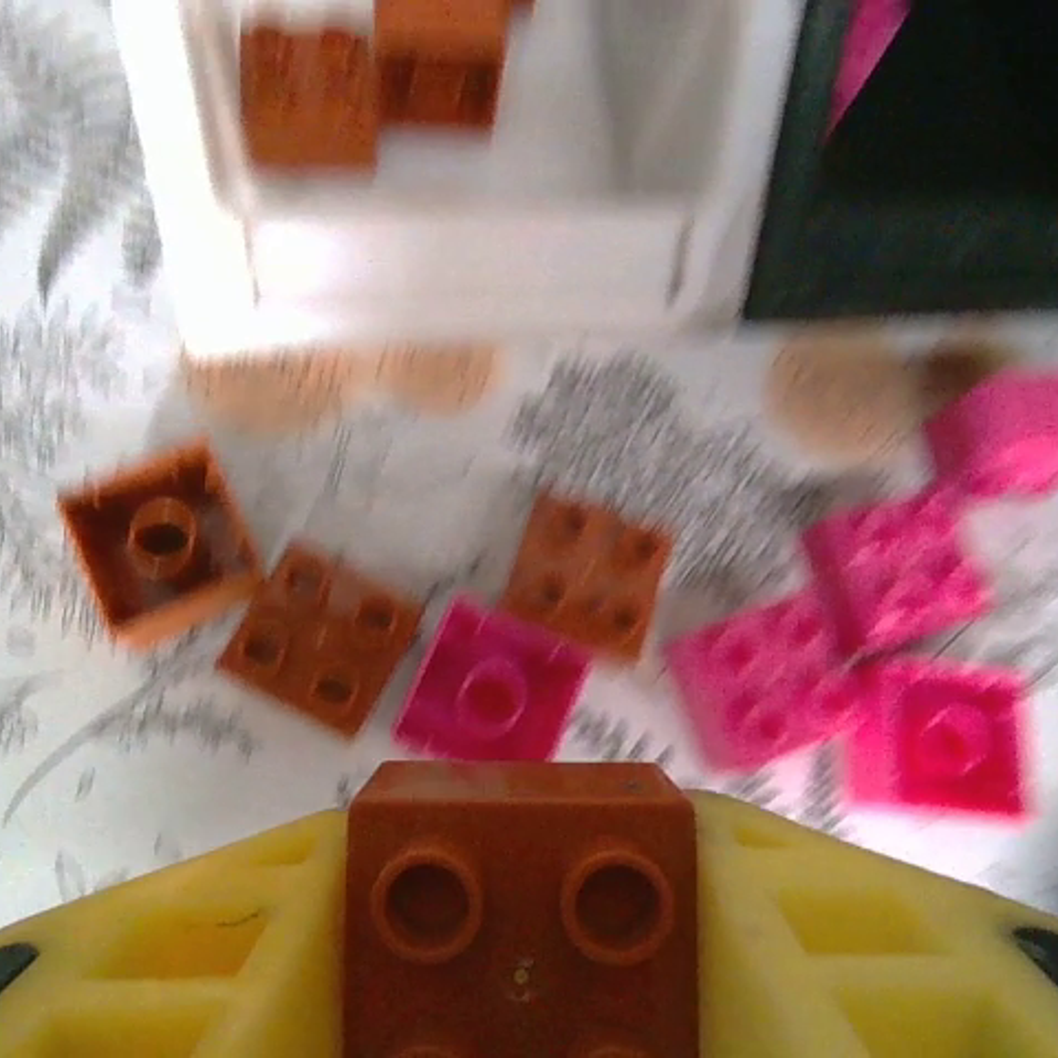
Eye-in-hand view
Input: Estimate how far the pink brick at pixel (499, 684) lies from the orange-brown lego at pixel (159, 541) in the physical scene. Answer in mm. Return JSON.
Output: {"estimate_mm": 75}
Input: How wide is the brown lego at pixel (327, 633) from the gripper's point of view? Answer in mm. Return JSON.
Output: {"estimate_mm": 32}
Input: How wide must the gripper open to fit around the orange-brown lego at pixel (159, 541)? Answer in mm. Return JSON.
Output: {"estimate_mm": 31}
